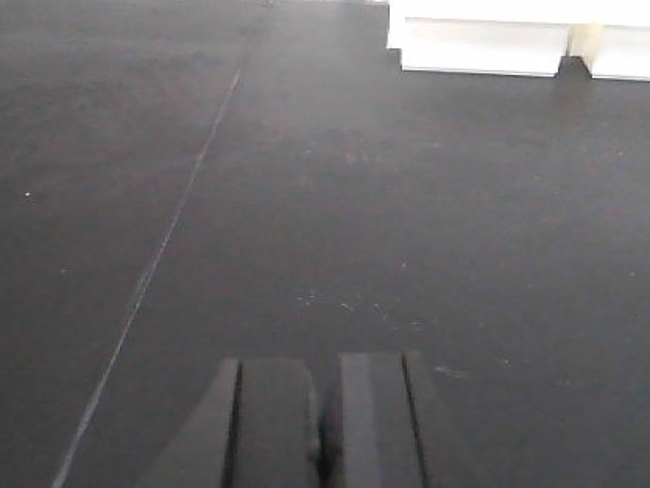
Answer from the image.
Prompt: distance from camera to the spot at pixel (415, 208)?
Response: 45.7 cm

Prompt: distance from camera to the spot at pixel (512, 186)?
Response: 48.2 cm

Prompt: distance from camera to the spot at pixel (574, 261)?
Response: 41.6 cm

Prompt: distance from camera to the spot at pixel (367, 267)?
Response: 40.5 cm

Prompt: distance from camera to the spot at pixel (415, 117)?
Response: 56.2 cm

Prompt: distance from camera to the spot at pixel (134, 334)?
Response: 35.9 cm

